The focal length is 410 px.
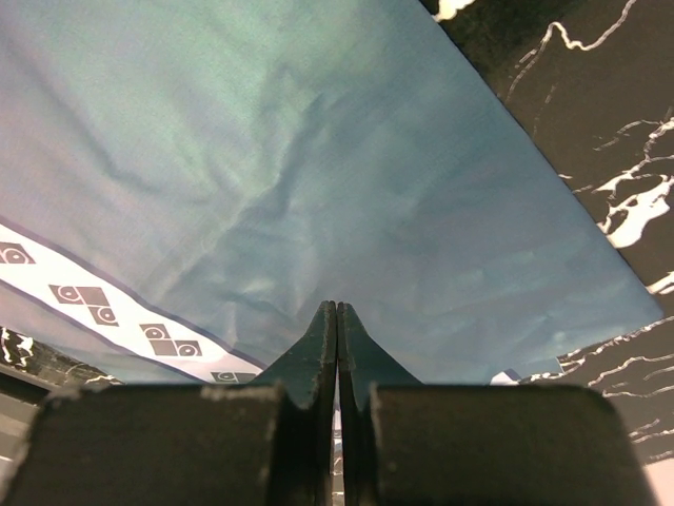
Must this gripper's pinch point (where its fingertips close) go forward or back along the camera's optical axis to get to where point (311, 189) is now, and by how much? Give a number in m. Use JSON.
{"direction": "forward", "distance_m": 0.033}

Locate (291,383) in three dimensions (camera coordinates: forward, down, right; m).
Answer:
(0.079, 0.024, -0.010)

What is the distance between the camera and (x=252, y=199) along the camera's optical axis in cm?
18.7

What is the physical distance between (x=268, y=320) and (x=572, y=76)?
18.8 centimetres

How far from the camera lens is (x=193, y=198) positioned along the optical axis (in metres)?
0.188

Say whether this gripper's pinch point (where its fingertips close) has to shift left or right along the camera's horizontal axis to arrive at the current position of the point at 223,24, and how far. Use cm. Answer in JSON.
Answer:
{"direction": "left", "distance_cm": 3.9}

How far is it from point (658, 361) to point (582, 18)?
0.216 metres

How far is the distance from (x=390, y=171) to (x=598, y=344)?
0.172m

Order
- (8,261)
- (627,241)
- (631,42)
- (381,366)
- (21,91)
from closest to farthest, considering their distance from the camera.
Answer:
(381,366)
(631,42)
(21,91)
(627,241)
(8,261)

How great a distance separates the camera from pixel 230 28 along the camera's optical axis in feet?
0.464

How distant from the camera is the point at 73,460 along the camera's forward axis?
30 mm

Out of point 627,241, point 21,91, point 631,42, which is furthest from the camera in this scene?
point 627,241

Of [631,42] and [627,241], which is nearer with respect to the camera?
[631,42]

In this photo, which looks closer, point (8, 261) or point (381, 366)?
point (381, 366)

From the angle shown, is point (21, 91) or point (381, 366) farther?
point (21, 91)

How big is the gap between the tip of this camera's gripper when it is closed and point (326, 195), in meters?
0.058

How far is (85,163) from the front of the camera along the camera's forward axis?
179mm

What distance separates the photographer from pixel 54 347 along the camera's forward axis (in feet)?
0.882

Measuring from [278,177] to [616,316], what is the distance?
197mm

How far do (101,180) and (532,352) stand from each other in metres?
0.251

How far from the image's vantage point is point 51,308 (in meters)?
0.243

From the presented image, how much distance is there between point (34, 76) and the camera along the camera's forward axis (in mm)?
155

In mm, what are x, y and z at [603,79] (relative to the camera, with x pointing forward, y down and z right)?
(146, -64, 94)

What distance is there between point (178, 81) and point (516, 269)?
174 millimetres

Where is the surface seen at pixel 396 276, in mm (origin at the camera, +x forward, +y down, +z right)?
(214, 10, 29)

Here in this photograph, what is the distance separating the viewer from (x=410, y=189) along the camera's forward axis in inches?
7.07

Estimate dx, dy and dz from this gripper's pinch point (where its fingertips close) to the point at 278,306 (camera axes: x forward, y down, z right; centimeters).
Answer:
(8.4, 0.8, -3.4)
